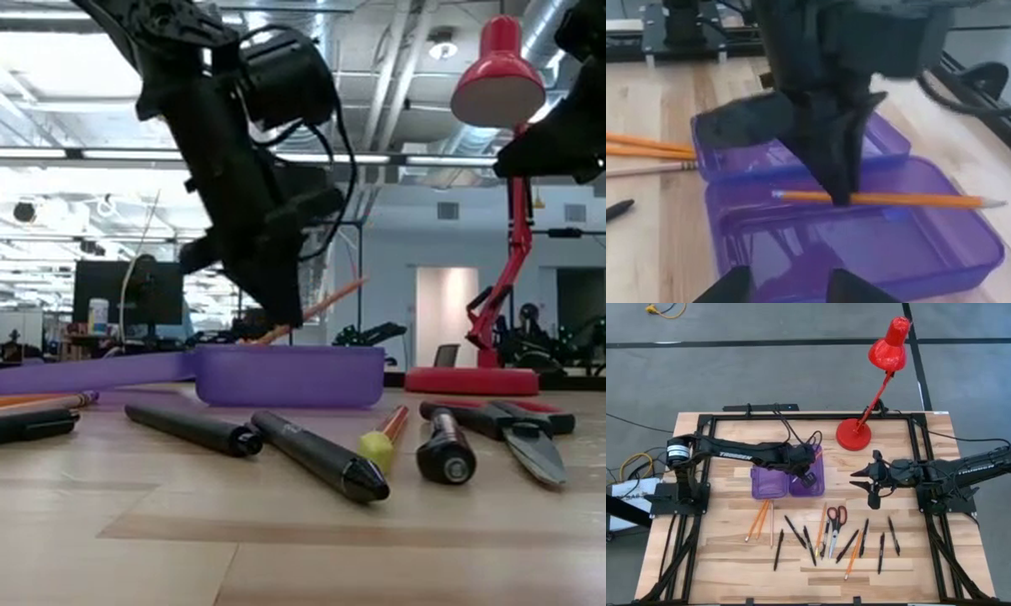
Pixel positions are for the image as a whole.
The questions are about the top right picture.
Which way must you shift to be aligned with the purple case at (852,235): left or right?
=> My answer: right.
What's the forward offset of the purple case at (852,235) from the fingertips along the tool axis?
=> Approx. 0.235 meters.
